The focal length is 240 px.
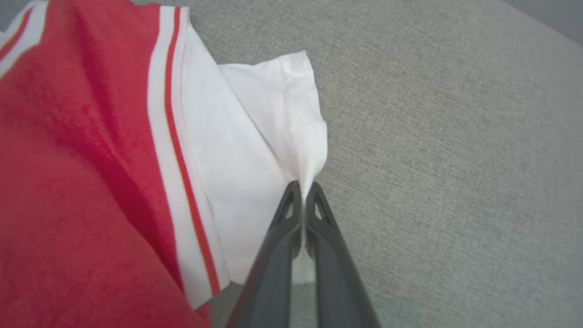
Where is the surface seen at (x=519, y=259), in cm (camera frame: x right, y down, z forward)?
(13.3, 5.6, 13.2)

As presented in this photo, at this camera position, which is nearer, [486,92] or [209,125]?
[209,125]

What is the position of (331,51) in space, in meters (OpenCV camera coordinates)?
(0.024, -0.068, 0.142)

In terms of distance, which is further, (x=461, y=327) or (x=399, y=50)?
(x=399, y=50)

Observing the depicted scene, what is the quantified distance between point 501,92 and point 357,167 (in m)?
0.116

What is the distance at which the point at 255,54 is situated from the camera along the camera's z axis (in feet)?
0.442

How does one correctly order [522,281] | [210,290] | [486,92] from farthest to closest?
[486,92] > [522,281] > [210,290]

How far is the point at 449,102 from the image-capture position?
0.477 feet

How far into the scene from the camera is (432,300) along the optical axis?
0.124 meters

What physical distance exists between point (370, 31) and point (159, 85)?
0.128 m

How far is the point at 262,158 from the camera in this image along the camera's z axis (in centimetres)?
11.6

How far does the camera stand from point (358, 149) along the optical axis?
5.23 inches

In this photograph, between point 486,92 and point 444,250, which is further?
point 486,92

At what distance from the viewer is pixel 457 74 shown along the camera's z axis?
0.495ft

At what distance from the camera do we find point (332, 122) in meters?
0.134

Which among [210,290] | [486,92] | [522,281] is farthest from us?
[486,92]

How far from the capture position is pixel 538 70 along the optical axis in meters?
0.160

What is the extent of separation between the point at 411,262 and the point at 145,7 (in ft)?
0.664

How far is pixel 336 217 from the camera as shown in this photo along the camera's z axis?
0.412 feet

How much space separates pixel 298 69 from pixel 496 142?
0.130m

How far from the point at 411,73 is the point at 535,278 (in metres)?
0.143

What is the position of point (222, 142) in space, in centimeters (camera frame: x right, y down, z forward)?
(-3.4, -1.1, 11.7)
